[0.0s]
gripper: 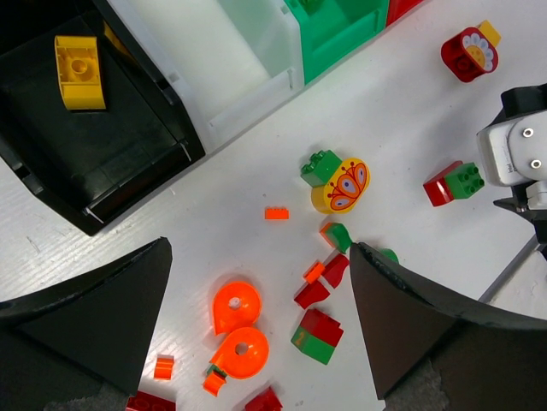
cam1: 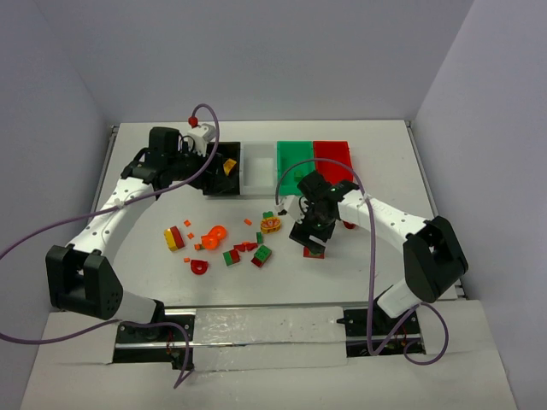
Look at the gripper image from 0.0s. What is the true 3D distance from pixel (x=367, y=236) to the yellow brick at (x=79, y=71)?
12.9 inches

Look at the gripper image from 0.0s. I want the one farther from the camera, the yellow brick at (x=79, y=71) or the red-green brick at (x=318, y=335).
the red-green brick

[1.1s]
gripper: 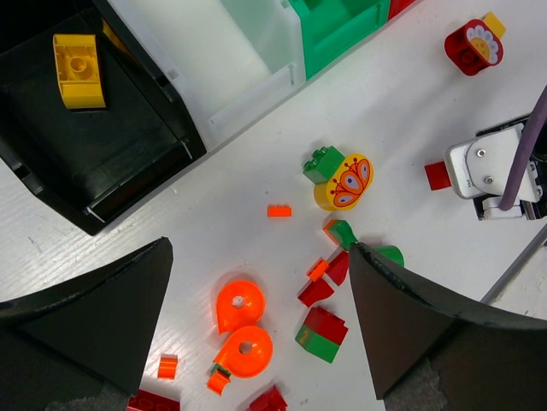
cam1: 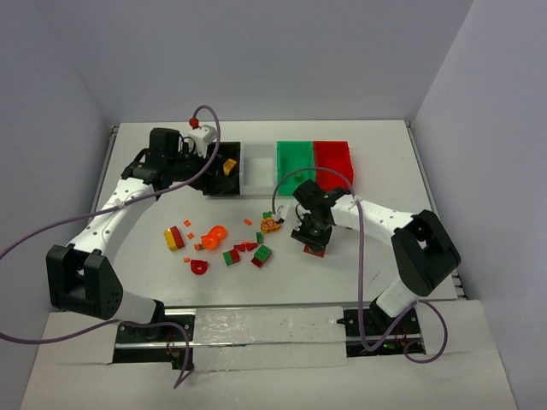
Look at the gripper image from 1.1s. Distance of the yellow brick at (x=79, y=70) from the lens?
11.0 inches

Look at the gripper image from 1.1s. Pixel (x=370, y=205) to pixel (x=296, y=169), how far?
3.8 inches

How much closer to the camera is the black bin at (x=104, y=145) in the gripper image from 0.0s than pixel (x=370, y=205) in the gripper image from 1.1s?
3.0 inches

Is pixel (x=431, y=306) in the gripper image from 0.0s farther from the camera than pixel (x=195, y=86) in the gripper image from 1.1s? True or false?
false

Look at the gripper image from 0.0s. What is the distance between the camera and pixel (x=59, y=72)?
10.8 inches

